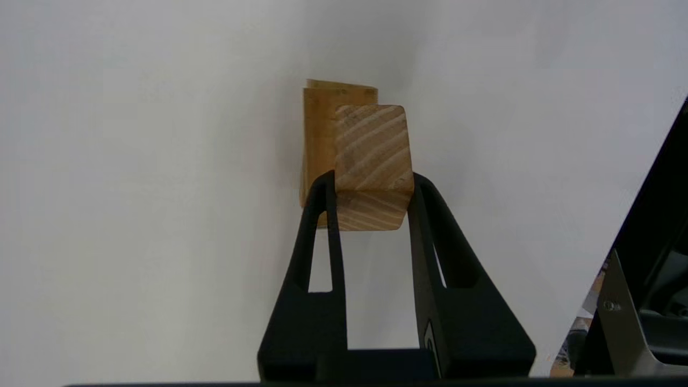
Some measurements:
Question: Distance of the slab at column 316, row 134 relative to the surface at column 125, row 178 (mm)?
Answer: 101 millimeters

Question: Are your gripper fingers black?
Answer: Yes, both of my gripper fingers are black.

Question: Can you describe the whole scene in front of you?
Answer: My two black gripper fingers are on either side of a light wooden block with visible grain. Beneath it are more flat wooden pieces on a plain, pale surface. At the right edge there is some dark equipment and a small glimpse of clutter.

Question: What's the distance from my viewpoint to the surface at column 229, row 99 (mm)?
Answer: 169 millimeters

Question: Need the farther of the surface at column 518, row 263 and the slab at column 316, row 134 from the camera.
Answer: the surface at column 518, row 263

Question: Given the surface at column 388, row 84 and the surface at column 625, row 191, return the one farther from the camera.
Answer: the surface at column 625, row 191

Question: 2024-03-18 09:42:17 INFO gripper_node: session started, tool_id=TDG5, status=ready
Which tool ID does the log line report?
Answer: The tool ID is TDG5.

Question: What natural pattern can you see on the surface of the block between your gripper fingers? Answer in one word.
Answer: Grain

